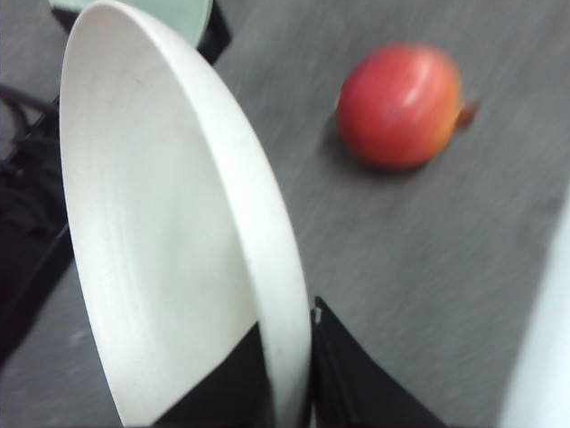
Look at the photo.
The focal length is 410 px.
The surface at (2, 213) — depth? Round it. About 0.35 m.
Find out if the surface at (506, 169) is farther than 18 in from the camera Nope.
